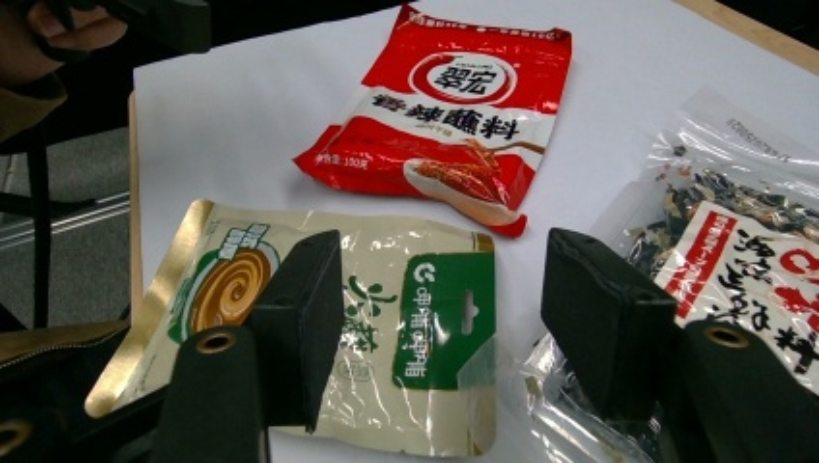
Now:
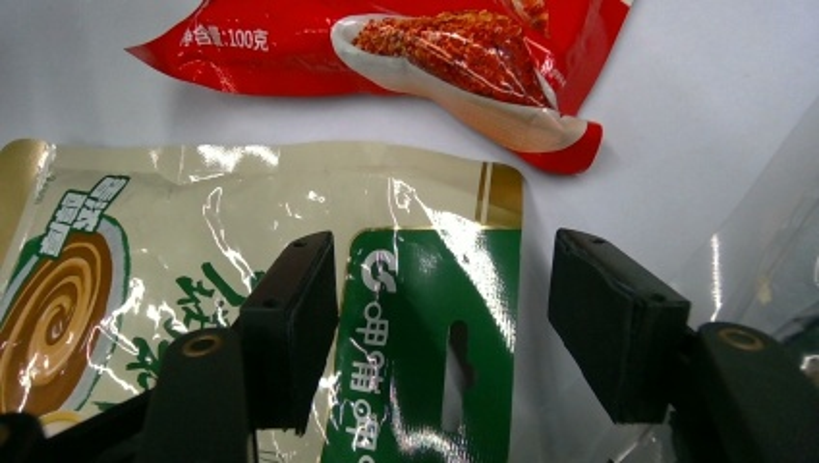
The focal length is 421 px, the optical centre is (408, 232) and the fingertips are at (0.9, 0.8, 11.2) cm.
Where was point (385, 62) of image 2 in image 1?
[427, 180]
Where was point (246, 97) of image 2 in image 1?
[341, 192]
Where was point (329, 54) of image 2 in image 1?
[399, 174]
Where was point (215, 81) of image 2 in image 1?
[329, 182]
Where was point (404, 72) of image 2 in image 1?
[436, 186]
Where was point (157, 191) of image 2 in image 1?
[292, 232]
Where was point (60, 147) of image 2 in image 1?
[222, 206]
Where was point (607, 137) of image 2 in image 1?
[529, 223]
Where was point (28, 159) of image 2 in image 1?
[204, 210]
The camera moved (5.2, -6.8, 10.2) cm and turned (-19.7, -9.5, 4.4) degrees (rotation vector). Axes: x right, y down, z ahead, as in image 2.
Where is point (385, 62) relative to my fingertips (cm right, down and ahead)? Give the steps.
Same point in image 1: (427, 180)
Lens distortion: small
Corrected for the turn = (427, 180) rotated by (19.7, 9.5, -4.4) degrees = (494, 12)
Shift in x = 494 - 385 = 109 px
Pixels from centre = 494 - 408 = 86 px
Depth = (focal length * move right - pixels from centre * move ahead) / shift = (421 * 5.2 - 86 * 10.2) / 109 = (2189.2 - 877.2) / 109 = 1312 / 109 = 12.0 cm
Right of the camera = (x - centre x) * depth / focal length = (385 - 408) * 12.0 / 421 = -0.7 cm
Down from the camera = (y - centre y) * depth / focal length = (62 - 232) * 12.0 / 421 = -4.8 cm
From the fingertips = (right, down, depth) - fingertips = (-0.7, -4.8, 12.0) - (0.9, 0.8, 11.2) = (-1.6, -5.6, 0.8) cm
Is that point where the fingertips would close? no
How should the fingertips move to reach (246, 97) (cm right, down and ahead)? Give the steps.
Same point in image 1: (341, 192)
Lens distortion: small
Corrected for the turn = (341, 192) rotated by (19.7, 9.5, -4.4) degrees = (400, 39)
Shift in x = 400 - 246 = 154 px
Pixels from centre = 400 - 408 = -8 px
Depth = (focal length * move right - pixels from centre * move ahead) / shift = (421 * 5.2 - (-8) * 10.2) / 154 = (2189.2 - (-81.6)) / 154 = 2270.8 / 154 = 14.7 cm
Right of the camera = (x - centre x) * depth / focal length = (246 - 408) * 14.7 / 421 = -5.7 cm
Down from the camera = (y - centre y) * depth / focal length = (97 - 232) * 14.7 / 421 = -4.7 cm
From the fingertips = (right, down, depth) - fingertips = (-5.7, -4.7, 14.7) - (0.9, 0.8, 11.2) = (-6.6, -5.5, 3.5) cm
Is that point where the fingertips would close? no
